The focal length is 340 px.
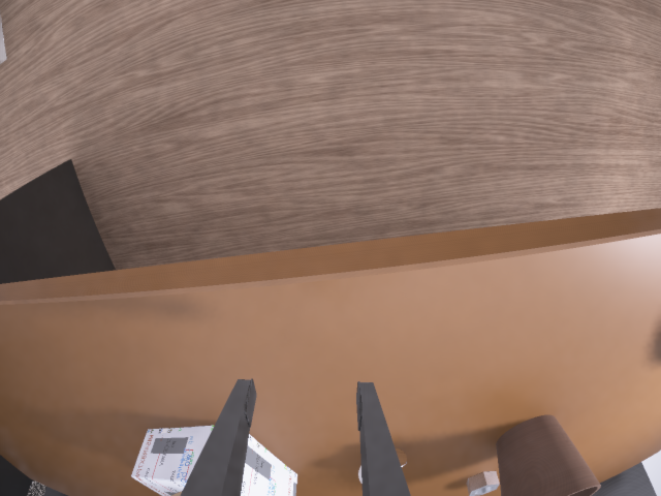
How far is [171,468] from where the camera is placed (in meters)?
0.195

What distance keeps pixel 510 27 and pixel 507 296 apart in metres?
0.972

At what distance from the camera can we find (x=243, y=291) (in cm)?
15.7

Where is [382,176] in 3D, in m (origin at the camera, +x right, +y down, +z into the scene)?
(0.154, -0.212, 0.986)

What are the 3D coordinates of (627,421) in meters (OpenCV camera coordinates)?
(0.364, 0.212, 0.267)

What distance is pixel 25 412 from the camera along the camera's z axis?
0.266 metres

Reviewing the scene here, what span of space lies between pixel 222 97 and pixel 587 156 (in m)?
1.197

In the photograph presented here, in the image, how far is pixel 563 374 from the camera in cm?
19.8

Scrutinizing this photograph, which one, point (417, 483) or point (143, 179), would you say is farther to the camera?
point (143, 179)

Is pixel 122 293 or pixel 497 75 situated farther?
pixel 497 75

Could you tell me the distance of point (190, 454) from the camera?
0.203 meters

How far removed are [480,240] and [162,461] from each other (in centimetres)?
26.5

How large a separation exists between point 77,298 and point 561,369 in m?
0.322

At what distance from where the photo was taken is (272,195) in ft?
3.344

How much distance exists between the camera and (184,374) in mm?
192

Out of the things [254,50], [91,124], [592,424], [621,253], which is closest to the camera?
[621,253]

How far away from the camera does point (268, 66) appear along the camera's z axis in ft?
2.706
